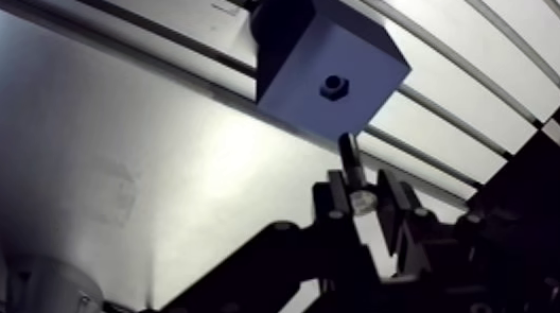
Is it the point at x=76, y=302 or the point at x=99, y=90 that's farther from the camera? The point at x=76, y=302, I'd say.
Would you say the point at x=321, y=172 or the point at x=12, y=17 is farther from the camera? That's the point at x=321, y=172.
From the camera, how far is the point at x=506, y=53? 12.5 in or so.
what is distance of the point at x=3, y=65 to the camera Somewhere near 11.3 in.
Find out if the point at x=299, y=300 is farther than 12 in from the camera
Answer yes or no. Yes.
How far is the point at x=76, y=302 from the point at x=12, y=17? They're about 14.3 in apart.
